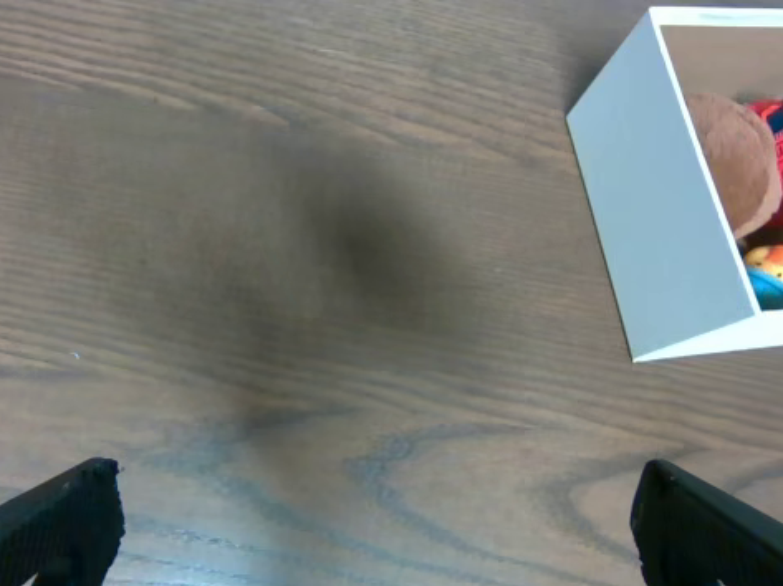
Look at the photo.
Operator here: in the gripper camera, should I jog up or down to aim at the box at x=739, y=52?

up

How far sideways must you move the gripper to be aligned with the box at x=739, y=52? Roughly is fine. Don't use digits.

twenty-four centimetres right

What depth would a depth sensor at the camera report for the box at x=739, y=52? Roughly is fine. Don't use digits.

thirty-four centimetres

